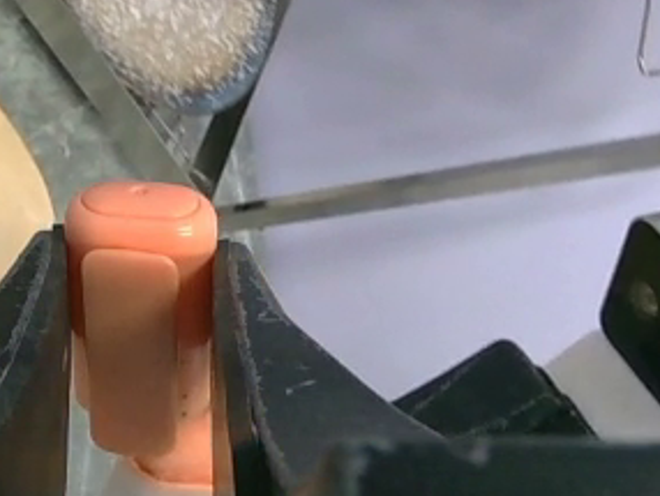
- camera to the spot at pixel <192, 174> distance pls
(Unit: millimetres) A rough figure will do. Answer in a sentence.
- I'd say 603 mm.
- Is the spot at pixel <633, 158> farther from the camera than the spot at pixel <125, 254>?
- Yes.
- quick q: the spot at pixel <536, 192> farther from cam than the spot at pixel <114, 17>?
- Yes.
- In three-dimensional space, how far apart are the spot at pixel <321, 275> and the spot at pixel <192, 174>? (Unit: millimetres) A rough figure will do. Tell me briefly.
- About 236 mm apart.
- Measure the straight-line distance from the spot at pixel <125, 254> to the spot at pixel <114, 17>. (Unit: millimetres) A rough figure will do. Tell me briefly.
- roughly 439 mm
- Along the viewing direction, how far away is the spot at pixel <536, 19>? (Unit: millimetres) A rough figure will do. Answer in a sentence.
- It's about 735 mm away.
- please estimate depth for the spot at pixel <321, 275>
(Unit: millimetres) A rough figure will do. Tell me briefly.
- 811 mm from the camera.
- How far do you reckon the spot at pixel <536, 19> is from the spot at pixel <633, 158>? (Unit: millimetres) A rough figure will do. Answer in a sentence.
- It comes to 247 mm.
